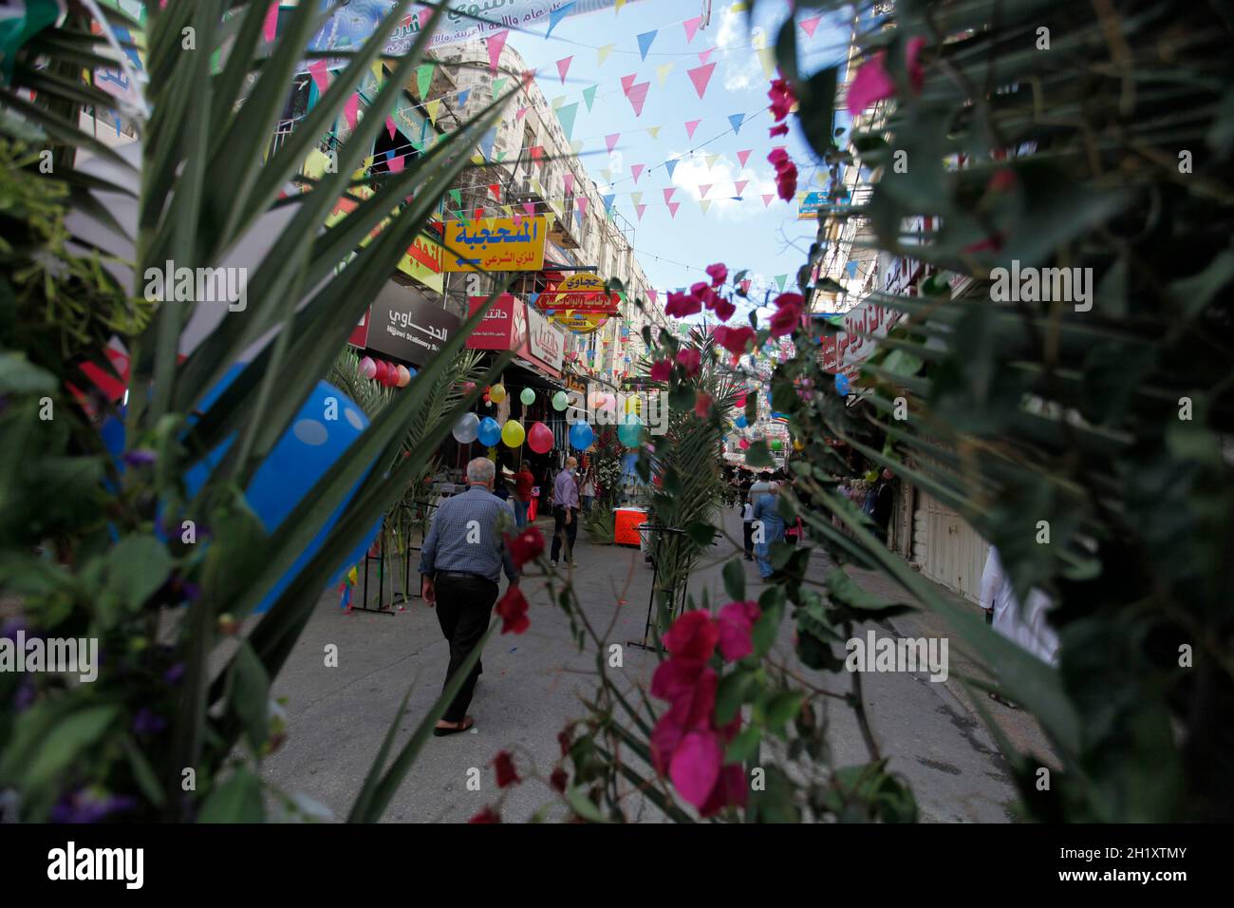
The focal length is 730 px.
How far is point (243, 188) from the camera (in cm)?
42.0
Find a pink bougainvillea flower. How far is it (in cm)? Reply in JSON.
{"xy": [696, 766], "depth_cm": 37.2}
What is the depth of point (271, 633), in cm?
40.5
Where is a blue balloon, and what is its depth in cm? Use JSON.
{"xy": [287, 468], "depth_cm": 61.2}
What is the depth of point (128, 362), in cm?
41.5
